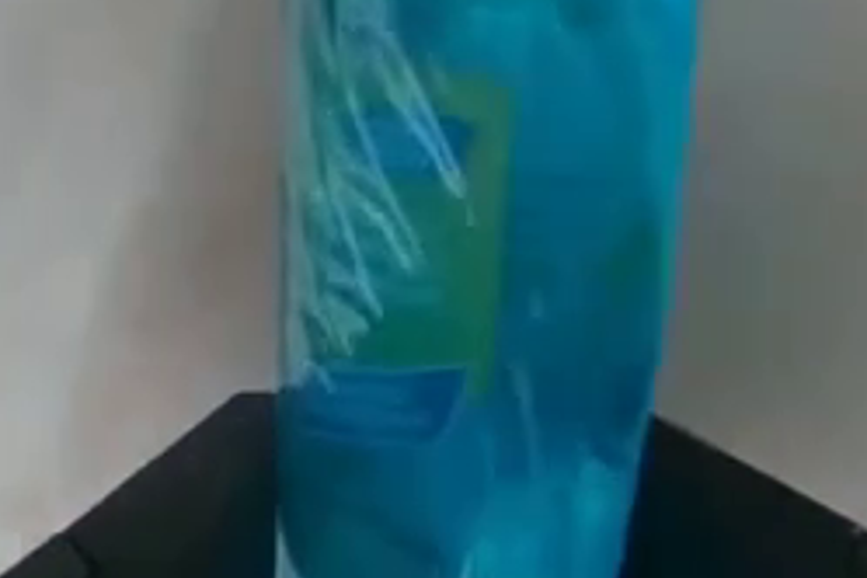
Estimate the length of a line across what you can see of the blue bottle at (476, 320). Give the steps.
Physical size ≈ 2.7 cm
Opposite edges: (284, 318), (664, 323)
Size in pixels = √((664 - 284)² + (323 - 318)²) = 380 px
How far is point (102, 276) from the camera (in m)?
0.107
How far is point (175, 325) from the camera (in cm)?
10.7
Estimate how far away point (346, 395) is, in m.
0.079
